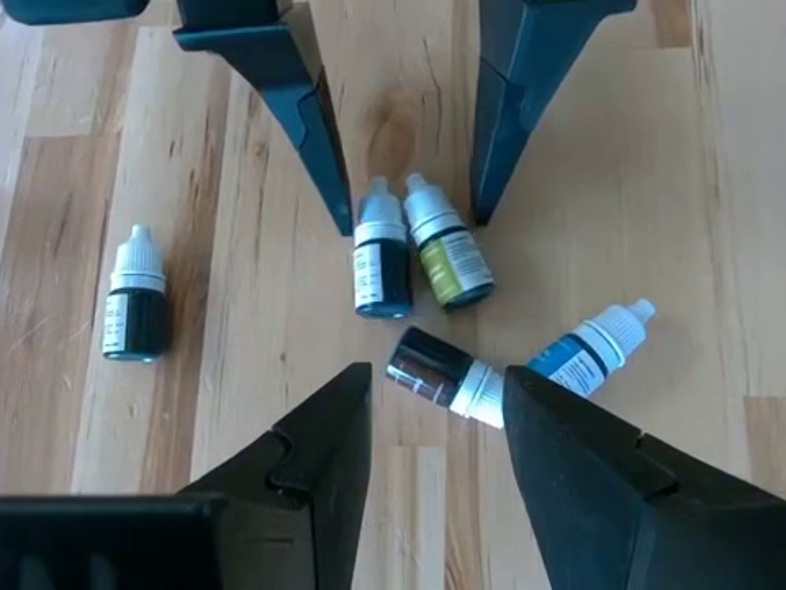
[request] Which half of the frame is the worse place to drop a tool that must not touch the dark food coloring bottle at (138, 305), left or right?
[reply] left
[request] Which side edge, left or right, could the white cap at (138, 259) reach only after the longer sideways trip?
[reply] right
